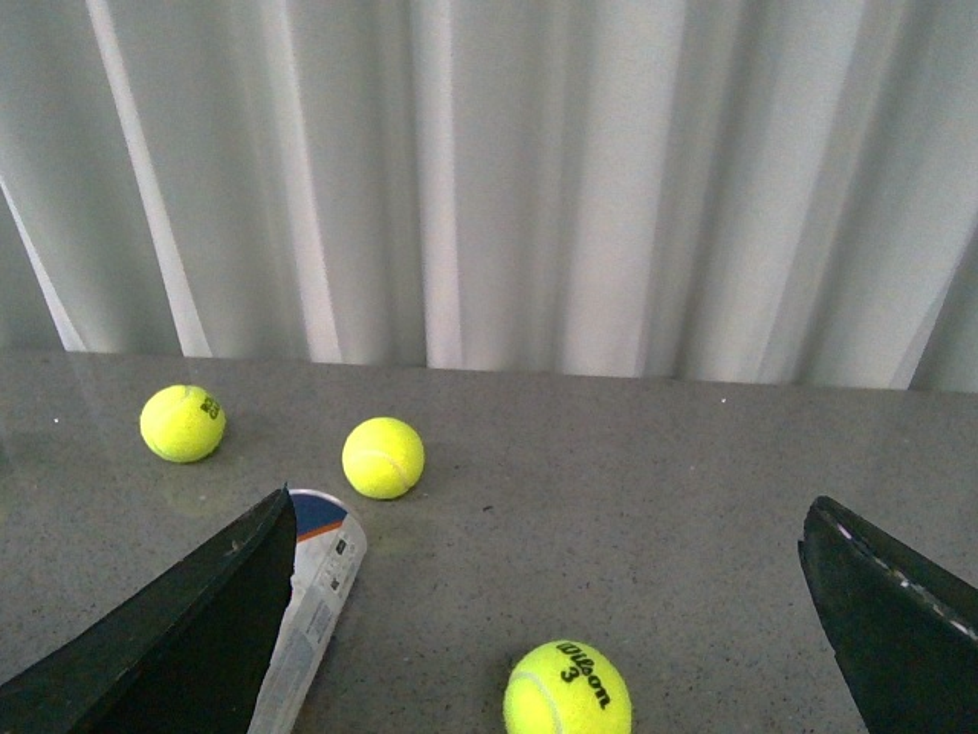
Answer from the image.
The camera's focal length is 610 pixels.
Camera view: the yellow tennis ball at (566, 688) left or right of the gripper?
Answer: right
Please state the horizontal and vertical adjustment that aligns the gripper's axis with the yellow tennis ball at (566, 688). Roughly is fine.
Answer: 3 centimeters right, 21 centimeters down
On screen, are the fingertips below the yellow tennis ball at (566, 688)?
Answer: no
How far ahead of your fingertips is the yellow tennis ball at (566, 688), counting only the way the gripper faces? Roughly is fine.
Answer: 11 centimeters
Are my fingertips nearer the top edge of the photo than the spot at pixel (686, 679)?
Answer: yes
